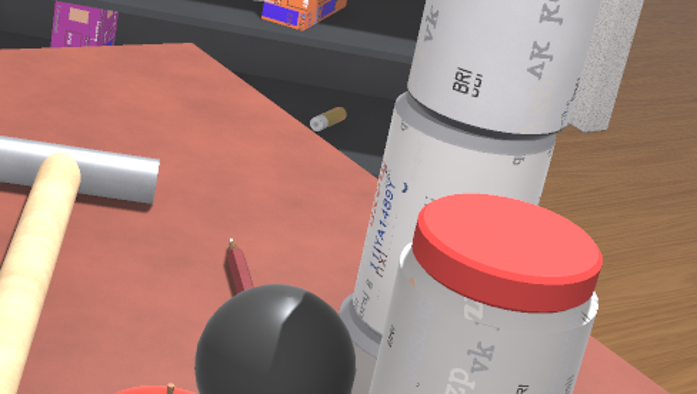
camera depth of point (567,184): 289.2 centimetres
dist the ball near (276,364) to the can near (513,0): 17.8 centimetres
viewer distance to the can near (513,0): 54.7 centimetres
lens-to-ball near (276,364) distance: 55.1 centimetres
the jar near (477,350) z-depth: 48.2 centimetres
